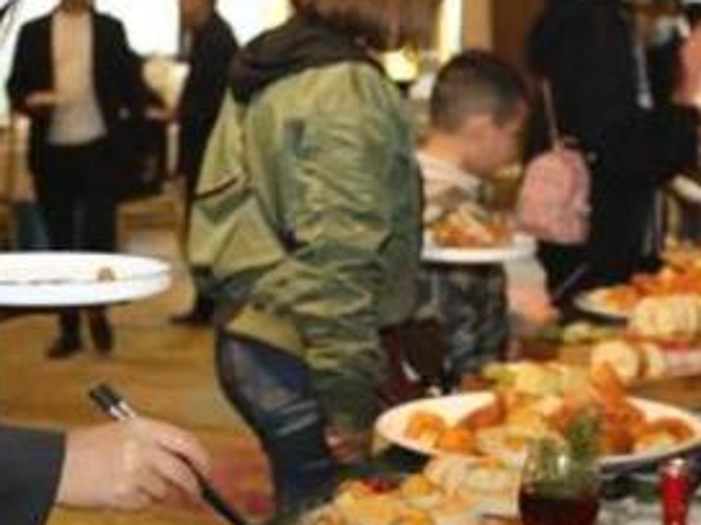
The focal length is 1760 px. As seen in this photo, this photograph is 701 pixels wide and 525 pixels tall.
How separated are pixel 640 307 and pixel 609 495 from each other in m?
1.02

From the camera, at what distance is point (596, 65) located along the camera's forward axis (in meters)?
4.34

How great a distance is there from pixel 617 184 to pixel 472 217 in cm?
116

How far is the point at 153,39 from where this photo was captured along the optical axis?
12.4 meters

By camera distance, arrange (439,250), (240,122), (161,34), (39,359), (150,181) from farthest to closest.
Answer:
(161,34) > (150,181) > (39,359) > (439,250) > (240,122)

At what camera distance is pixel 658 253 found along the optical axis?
476cm

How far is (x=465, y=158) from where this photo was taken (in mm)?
3598

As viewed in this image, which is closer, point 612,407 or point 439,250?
point 612,407

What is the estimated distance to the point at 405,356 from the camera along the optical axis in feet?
9.62

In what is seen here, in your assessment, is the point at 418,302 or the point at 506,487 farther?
the point at 418,302

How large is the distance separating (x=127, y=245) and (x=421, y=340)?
7087 millimetres

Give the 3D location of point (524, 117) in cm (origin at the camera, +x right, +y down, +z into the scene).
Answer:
(37, -31, 368)

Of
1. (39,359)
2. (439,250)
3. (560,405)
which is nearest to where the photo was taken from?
(560,405)

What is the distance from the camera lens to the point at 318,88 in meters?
2.53

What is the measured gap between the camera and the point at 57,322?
783 centimetres

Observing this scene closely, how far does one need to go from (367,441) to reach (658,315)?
2.31ft

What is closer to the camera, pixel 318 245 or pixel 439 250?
pixel 318 245

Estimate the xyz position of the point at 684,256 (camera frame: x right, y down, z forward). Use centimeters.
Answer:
(70, -1, 368)

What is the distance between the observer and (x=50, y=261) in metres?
2.49

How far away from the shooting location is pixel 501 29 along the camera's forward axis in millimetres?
11974

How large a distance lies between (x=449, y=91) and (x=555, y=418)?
4.80 feet

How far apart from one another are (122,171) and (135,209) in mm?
2400

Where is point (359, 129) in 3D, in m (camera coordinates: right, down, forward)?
(0.01, -0.19, 2.51)
